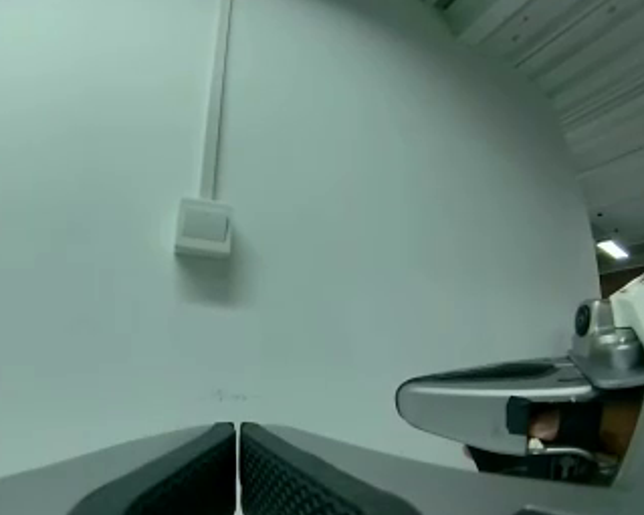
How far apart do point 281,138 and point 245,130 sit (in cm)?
7.4

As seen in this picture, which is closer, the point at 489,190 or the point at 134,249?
the point at 134,249

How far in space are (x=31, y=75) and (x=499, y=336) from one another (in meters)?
1.24

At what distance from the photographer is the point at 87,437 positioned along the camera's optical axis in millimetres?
308

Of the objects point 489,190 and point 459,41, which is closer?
point 489,190

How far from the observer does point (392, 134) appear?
75.0 cm

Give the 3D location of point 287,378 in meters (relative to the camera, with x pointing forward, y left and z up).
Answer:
(0.488, 0.051, -0.202)

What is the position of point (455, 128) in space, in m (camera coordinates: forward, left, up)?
(0.916, -0.419, 0.388)

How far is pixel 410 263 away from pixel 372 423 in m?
0.34

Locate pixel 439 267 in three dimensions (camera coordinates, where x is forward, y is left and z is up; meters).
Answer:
(0.727, -0.274, -0.022)

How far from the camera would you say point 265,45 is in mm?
623

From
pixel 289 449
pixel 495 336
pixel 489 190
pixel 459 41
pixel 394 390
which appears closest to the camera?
pixel 289 449

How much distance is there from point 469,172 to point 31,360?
43.42 inches

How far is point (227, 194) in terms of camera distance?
1.637 ft

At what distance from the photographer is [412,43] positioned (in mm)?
946

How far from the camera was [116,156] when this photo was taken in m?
0.41

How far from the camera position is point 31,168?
334 mm

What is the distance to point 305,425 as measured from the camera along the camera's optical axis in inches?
19.18

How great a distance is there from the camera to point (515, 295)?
0.90 metres

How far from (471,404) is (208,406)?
0.40 metres

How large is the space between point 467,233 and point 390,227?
27.7cm

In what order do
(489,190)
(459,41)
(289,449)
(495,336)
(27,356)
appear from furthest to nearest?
(459,41), (489,190), (495,336), (27,356), (289,449)

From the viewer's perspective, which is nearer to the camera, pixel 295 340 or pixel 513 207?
pixel 295 340
